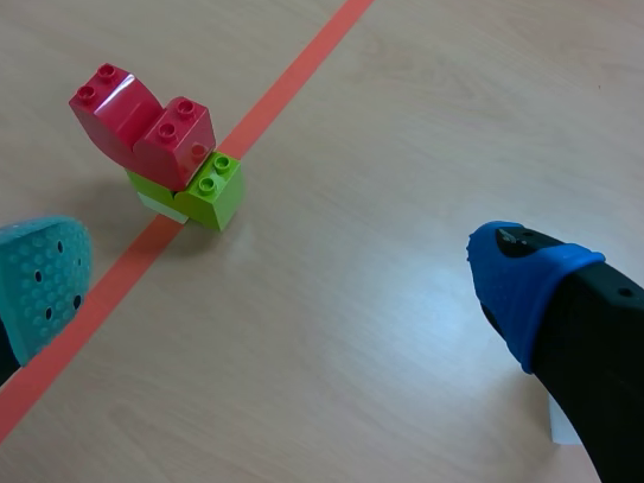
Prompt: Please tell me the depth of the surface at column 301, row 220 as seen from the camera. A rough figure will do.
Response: Its depth is about 32 cm.

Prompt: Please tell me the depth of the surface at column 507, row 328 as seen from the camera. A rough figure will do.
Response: Its depth is about 11 cm.

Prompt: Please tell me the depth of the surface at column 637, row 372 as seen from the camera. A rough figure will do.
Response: Its depth is about 7 cm.

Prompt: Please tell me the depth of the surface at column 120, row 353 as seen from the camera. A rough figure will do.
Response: Its depth is about 28 cm.

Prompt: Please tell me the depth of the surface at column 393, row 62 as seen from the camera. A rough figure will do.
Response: Its depth is about 39 cm.

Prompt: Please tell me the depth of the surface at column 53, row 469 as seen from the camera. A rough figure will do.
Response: Its depth is about 25 cm.

